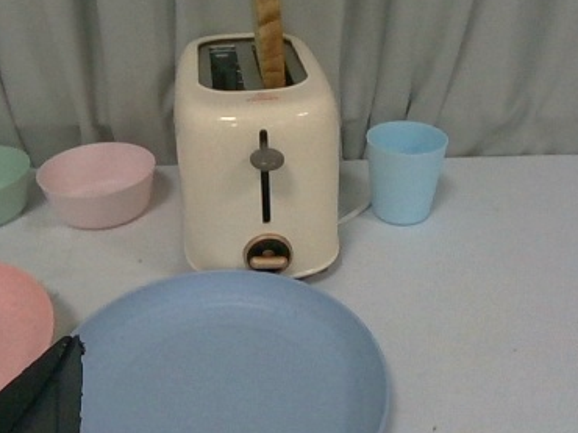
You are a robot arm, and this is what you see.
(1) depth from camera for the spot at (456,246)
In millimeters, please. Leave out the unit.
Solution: 594
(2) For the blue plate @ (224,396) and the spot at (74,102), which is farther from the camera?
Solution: spot at (74,102)
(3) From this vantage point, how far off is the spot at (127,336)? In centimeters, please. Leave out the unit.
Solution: 46.7
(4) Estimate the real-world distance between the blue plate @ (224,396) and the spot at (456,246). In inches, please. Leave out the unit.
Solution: 10.9
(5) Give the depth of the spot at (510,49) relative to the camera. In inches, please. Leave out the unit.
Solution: 26.1
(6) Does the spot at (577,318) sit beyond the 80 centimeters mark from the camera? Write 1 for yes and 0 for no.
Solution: 0
